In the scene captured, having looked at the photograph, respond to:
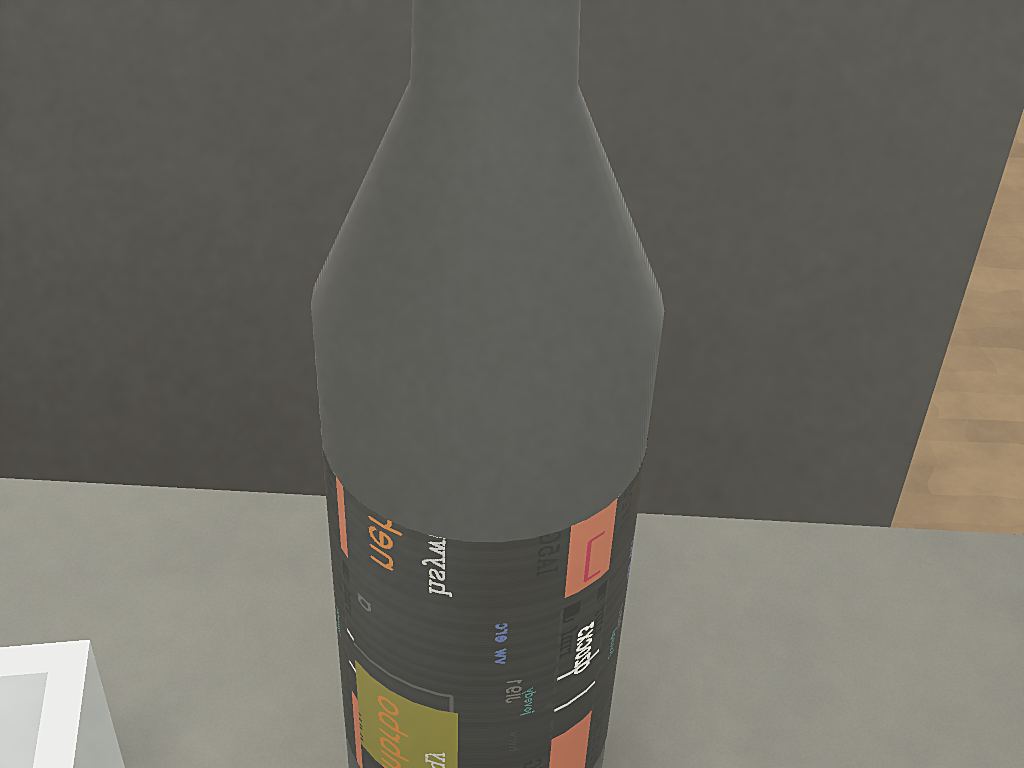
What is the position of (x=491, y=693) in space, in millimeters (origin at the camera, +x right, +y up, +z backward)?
(-5, -74, -311)

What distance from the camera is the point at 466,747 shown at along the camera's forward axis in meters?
0.326

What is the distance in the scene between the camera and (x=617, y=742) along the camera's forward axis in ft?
1.367

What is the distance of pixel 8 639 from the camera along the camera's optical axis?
0.439 m

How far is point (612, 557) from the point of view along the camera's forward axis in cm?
30.3

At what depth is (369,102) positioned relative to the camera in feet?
2.283

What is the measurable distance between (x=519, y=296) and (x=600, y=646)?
11.3 centimetres

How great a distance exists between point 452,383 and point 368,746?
13.8 centimetres

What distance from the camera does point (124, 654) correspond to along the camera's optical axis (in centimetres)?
43.6

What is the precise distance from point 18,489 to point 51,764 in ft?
0.645

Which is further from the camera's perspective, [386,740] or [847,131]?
[847,131]

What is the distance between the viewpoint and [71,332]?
0.807 m

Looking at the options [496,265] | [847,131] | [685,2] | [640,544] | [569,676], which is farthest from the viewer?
[847,131]

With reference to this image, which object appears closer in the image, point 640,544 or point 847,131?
point 640,544

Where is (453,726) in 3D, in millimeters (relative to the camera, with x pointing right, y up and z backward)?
(-14, -84, -321)

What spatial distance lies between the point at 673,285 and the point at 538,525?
503 millimetres

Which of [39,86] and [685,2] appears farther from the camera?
[39,86]

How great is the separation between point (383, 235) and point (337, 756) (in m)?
0.215

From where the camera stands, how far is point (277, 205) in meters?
0.740

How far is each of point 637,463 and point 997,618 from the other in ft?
0.756

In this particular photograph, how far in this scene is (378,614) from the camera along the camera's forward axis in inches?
12.02

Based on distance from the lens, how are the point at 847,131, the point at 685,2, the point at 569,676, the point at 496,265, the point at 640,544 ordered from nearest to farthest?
the point at 496,265 → the point at 569,676 → the point at 640,544 → the point at 685,2 → the point at 847,131

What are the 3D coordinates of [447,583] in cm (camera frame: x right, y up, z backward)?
(-1.4, -4.4, -28.7)
